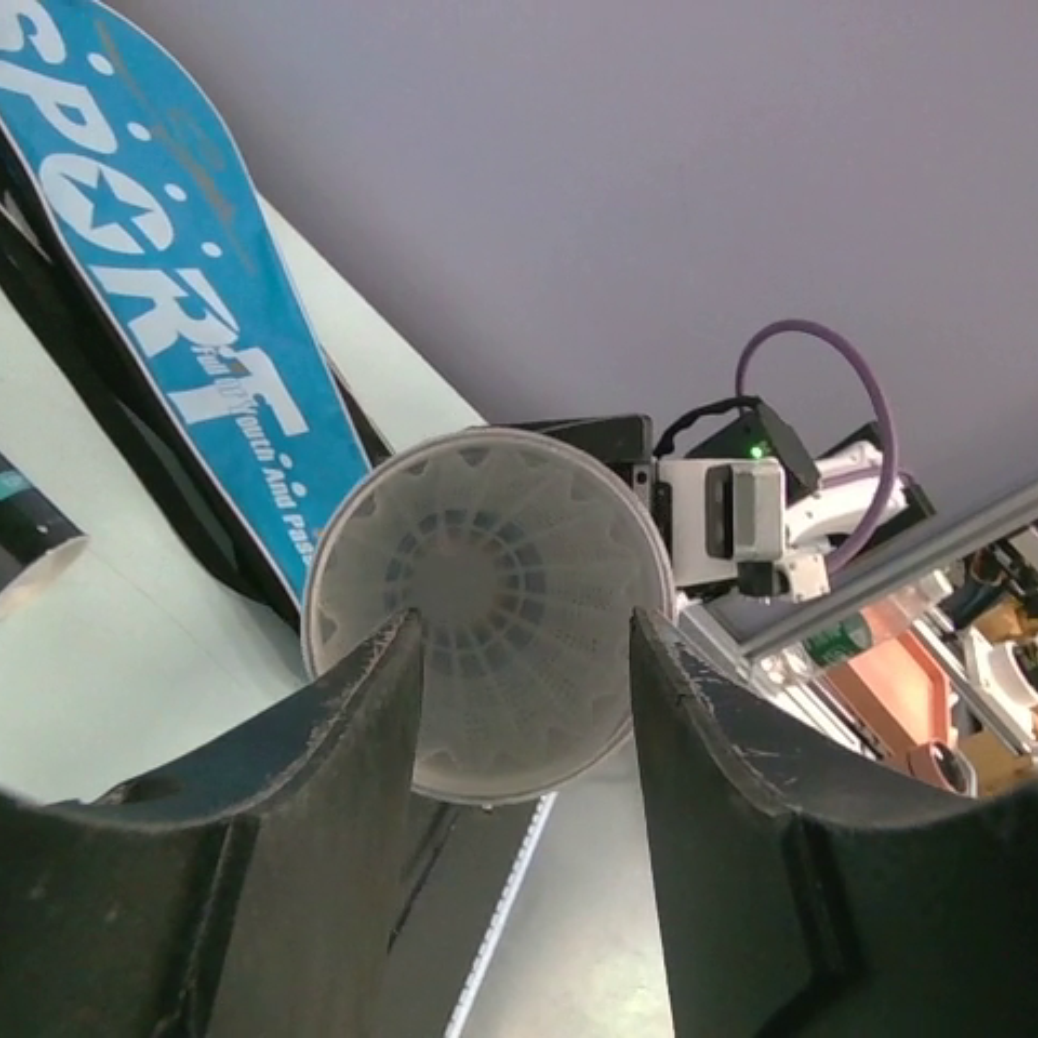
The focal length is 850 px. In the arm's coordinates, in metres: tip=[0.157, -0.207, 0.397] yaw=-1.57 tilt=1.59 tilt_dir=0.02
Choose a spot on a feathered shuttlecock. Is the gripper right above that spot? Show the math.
Feathered shuttlecock: at (485, 587)
Going straight down, the gripper lands at: (480, 655)
Gap right in the picture ≈ -0.004 m
Gap up in the picture ≈ 0.010 m
Picture right, in the arm's axes = (cos(yaw), sin(yaw)) = (cos(-1.57), sin(-1.57)) = (0.001, -1.000)
Picture up, in the arm's axes = (-sin(yaw), cos(yaw)) = (1.000, 0.001)
Move = gap right × picture right + gap up × picture up = -0.004 × (0.001, -1.000) + 0.010 × (1.000, 0.001) = (0.010, 0.004) m
Target = tip + move = (0.157, -0.207) + (0.010, 0.004) = (0.167, -0.203) m
Length of the move = √(0.010² + 0.004²) = 0.011 m
Lined up (within 0.02 m)? 0.011 < 0.02, so yes
